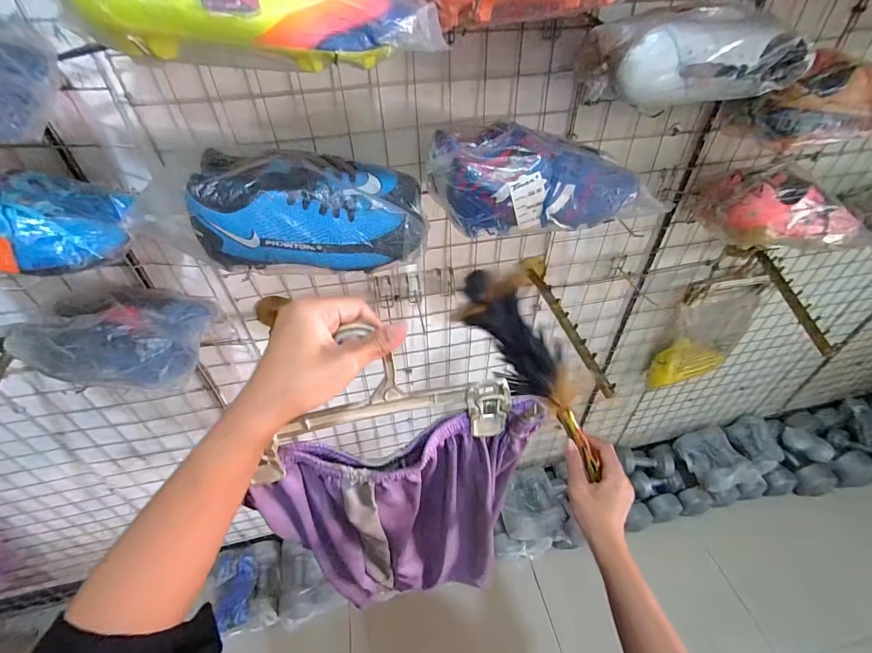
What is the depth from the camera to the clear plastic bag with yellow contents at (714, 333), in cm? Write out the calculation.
Edges: (647, 387), (765, 277)
Physical size across the view ≈ 42.2 cm
Apparent size = √((765 - 647)² + (387 - 277)²) = 161 px
Focal length ≈ 380 px
Depth = focal length × physical size / apparent size = 380 × 42.2 / 161 = 99.6 cm
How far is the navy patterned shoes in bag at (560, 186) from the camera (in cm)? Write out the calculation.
Edges: (429, 192), (640, 178)
Physical size across the view ≈ 26.9 cm
Apparent size = √((640 - 429)² + (192 - 178)²) = 211 px
Depth = focal length × physical size / apparent size = 380 × 26.9 / 211 = 48.4 cm
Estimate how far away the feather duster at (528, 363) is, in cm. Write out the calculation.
Edges: (488, 271), (588, 481)
Physical size across the view ≈ 28.9 cm
Apparent size = √((588 - 488)² + (481 - 271)²) = 233 px
Depth = focal length × physical size / apparent size = 380 × 28.9 / 233 = 47.1 cm
